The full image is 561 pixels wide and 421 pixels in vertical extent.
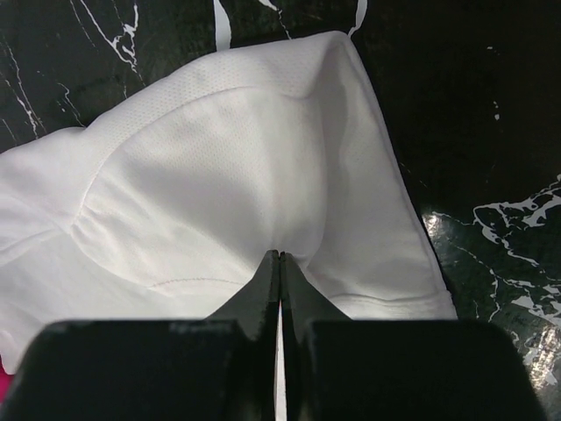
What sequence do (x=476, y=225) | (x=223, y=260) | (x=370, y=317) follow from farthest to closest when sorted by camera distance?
(x=223, y=260) > (x=370, y=317) > (x=476, y=225)

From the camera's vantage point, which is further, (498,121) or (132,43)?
(132,43)

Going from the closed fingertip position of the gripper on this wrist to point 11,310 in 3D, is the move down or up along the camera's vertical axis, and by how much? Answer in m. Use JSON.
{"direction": "down", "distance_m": 0.087}

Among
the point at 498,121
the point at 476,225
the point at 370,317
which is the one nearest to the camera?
the point at 498,121

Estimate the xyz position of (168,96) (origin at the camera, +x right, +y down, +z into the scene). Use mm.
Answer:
(-44, -45, 131)

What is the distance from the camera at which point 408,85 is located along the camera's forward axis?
10.3 centimetres

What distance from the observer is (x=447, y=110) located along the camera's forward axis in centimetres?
10.3

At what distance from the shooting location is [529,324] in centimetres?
13.2

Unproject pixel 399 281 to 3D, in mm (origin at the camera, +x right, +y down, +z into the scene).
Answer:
(49, 28, 144)

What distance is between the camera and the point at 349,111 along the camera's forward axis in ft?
0.379

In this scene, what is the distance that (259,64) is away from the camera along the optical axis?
0.113 metres

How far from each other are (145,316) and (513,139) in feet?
0.827

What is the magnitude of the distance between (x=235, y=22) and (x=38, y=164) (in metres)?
0.145

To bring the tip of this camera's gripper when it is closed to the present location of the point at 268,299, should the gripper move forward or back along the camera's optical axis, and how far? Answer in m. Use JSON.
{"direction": "back", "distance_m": 0.058}

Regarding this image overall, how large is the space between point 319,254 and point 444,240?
0.053m

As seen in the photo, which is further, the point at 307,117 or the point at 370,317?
the point at 370,317

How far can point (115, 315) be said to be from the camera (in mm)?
282

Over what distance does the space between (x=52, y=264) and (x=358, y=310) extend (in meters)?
0.255

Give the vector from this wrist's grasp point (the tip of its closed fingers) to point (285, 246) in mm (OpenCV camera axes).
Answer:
(2, -4, 8)

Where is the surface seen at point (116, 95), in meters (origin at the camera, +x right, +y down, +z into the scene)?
(-0.075, -0.053, 0.152)

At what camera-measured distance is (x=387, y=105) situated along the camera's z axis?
10.9 centimetres

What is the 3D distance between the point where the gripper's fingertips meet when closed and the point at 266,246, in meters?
0.016

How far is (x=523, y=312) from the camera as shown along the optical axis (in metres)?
0.130

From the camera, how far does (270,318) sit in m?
0.079

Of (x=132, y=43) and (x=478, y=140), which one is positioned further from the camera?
(x=132, y=43)

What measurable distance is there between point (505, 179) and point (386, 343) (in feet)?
0.323

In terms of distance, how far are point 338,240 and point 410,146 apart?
0.051 meters
